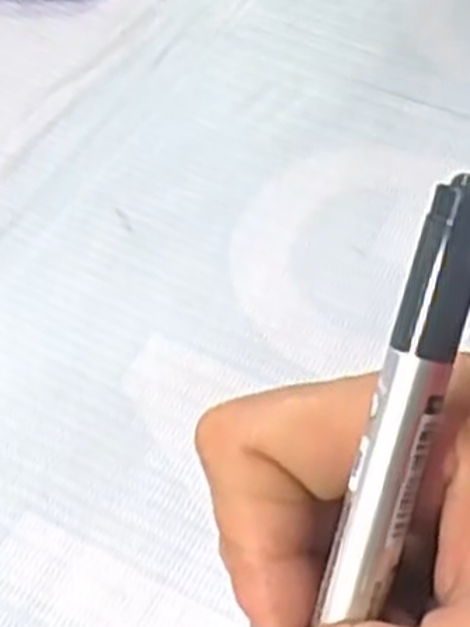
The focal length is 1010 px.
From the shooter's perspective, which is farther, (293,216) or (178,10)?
(178,10)

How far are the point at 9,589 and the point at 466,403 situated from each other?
109 mm

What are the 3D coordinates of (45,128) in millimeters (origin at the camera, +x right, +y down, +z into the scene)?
(-57, -55, 300)

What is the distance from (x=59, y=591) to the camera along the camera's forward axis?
0.217 m

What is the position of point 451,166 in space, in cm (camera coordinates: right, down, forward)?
(6.2, -4.3, 29.4)

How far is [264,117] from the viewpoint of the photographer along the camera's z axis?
0.308m

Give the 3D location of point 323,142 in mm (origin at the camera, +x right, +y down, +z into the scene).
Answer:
(26, -51, 302)

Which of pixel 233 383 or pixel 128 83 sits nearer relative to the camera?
pixel 233 383

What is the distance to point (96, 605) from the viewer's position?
21.5 centimetres

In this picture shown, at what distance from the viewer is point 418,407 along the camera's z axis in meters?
0.156

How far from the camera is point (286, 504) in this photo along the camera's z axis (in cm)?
16.8

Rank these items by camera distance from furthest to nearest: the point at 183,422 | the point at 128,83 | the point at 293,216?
1. the point at 128,83
2. the point at 293,216
3. the point at 183,422

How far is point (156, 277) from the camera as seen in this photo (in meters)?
0.268

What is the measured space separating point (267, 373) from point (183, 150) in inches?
3.18

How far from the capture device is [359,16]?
338 millimetres

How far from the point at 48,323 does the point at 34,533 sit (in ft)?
0.189

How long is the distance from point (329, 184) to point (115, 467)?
0.351ft

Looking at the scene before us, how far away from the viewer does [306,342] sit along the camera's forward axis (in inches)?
10.17

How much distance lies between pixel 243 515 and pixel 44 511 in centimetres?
7.7

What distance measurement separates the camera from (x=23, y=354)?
0.829ft

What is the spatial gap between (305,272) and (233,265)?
1.9 centimetres

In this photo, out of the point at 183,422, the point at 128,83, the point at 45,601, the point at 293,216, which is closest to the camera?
the point at 45,601

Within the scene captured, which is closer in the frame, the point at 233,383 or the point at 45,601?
the point at 45,601
